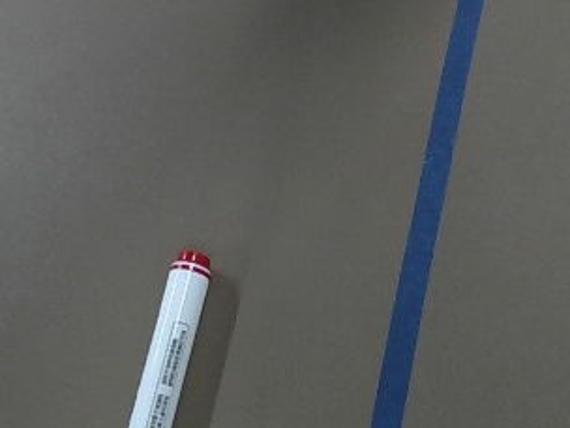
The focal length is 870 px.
Find the distance between the spot at (45,387) and the camera.
[A] 23.0 inches [B] 13.0 inches [C] 40.7 inches
Answer: [B]
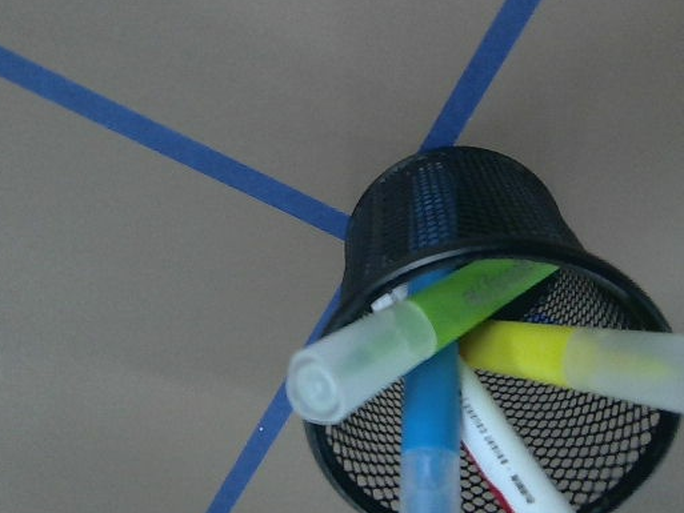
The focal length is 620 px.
Find the distance between the spot at (44,277) and the camera.
[A] 9.8 inches [B] 14.3 inches
Answer: [A]
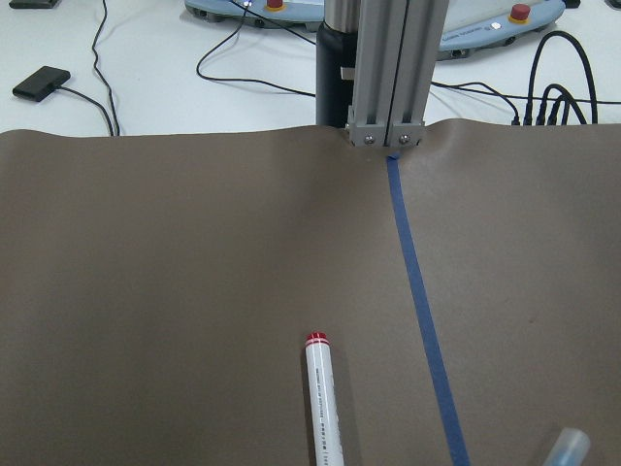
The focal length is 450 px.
Find the distance between the spot at (110,338) and the camera.
[A] 12.1 inches [B] 18.4 inches
Answer: [A]
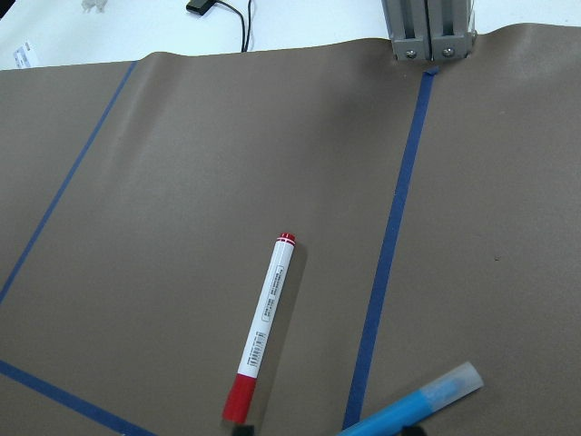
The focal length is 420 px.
Find the distance between the spot at (564,325) and the camera.
[A] 10.1 inches [B] 2.2 inches [C] 4.8 inches
Answer: [A]
